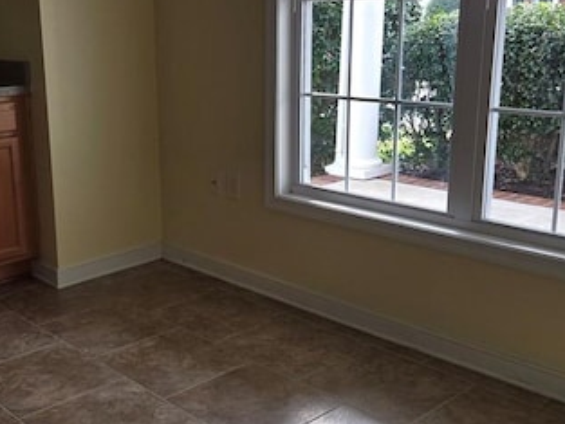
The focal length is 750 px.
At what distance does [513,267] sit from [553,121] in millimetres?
471

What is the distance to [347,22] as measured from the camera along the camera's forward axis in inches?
113

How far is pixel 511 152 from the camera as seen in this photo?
2506mm

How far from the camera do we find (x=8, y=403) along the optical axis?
7.60 feet

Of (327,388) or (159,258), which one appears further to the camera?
(159,258)

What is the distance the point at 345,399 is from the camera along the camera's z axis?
242 cm

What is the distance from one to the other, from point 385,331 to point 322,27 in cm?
119

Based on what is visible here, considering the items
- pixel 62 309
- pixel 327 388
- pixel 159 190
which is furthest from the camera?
pixel 159 190

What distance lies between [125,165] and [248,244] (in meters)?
0.71

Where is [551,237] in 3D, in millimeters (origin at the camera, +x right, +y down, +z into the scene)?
(827, 78, 2439)

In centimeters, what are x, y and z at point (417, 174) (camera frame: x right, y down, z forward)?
(48, -14, 276)

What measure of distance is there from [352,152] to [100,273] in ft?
4.41

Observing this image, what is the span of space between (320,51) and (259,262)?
3.12 feet

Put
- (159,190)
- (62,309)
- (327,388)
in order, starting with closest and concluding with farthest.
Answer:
(327,388) → (62,309) → (159,190)

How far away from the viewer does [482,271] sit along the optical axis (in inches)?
101

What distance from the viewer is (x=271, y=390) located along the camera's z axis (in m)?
2.46

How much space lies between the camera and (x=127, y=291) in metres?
3.29

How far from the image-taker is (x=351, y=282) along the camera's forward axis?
296 centimetres

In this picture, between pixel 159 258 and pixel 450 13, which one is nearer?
pixel 450 13

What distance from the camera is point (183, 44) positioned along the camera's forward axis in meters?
3.37

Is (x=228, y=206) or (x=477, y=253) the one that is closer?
(x=477, y=253)

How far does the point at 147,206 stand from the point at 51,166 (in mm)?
588

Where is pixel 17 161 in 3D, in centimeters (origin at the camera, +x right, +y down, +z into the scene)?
(-118, -23, 322)
